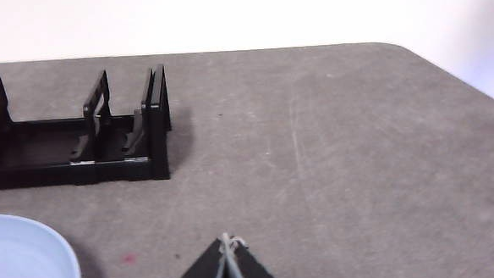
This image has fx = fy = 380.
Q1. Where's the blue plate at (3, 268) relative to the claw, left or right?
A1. Left

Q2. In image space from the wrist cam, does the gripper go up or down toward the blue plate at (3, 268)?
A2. Down

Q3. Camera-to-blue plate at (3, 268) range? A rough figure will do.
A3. About 281 millimeters

